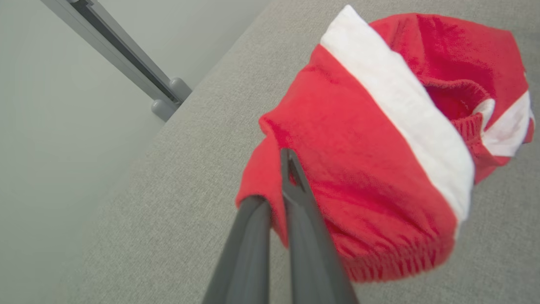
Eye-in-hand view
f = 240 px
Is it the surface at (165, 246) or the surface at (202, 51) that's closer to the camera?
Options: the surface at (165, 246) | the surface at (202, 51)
the surface at (165, 246)
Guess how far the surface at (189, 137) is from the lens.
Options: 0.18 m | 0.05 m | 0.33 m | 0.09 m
0.33 m
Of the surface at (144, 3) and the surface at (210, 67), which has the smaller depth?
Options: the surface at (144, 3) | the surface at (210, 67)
the surface at (144, 3)
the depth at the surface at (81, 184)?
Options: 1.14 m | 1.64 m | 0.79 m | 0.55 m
0.55 m
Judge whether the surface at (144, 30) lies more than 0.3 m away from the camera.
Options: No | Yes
Yes
